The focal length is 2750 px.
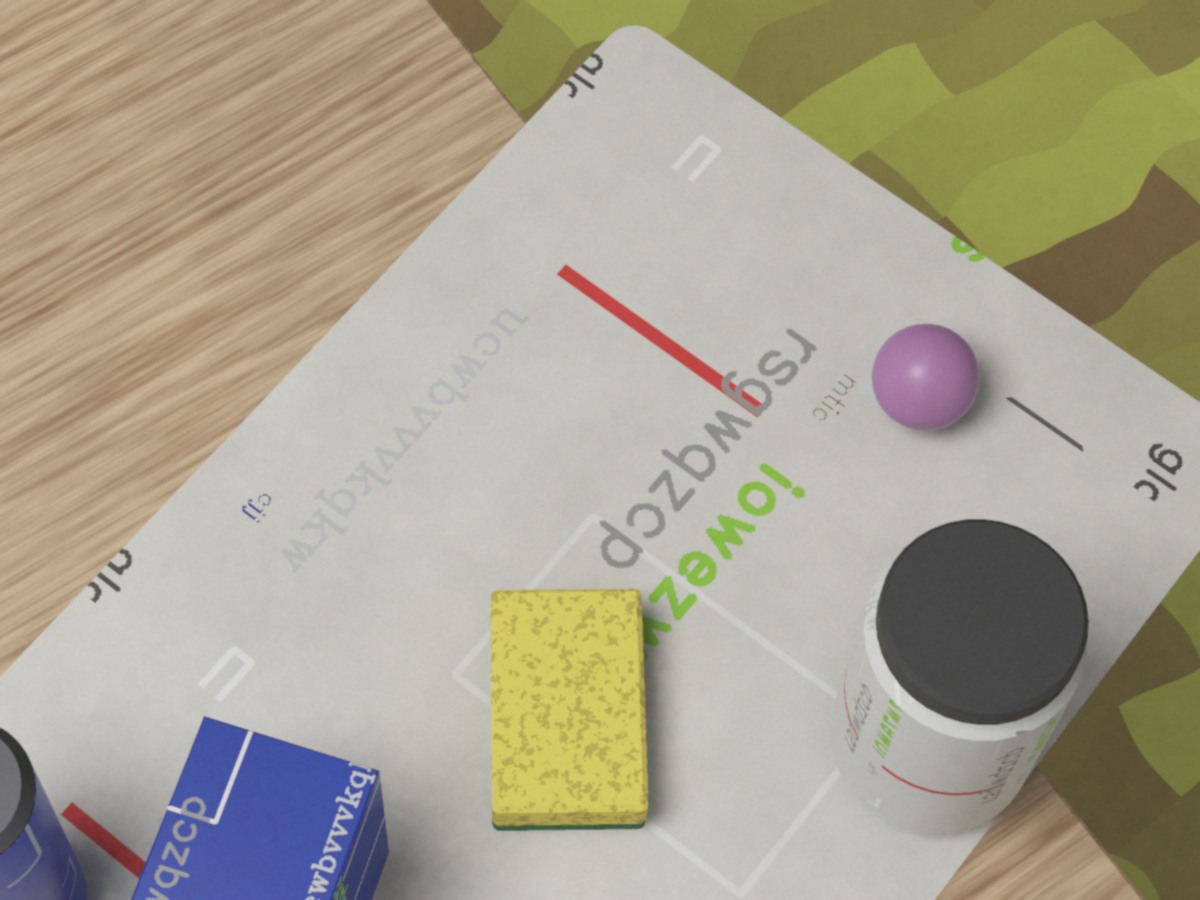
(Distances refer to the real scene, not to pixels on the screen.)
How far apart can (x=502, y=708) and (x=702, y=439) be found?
5.87 inches

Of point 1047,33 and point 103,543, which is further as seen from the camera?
point 1047,33

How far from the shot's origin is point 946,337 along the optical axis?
3.552 feet

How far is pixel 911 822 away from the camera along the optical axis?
102.4cm

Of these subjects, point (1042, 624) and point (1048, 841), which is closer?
point (1042, 624)

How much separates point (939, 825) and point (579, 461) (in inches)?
8.07

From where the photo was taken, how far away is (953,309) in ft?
3.720

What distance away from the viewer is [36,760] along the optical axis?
1038mm

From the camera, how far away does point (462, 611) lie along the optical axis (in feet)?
3.510

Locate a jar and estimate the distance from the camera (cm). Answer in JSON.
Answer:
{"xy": [958, 675], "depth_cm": 92.4}

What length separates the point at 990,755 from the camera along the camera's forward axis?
3.119 ft

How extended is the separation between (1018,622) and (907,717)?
0.050m

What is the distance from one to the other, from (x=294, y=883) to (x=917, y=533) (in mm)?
305

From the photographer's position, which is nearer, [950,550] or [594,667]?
[950,550]

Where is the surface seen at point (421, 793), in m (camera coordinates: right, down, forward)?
(-0.067, 0.130, 1.038)

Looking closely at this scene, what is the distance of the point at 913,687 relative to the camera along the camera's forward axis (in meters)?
0.927

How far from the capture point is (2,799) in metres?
0.893

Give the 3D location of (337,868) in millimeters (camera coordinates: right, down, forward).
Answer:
(-88, 141, 924)
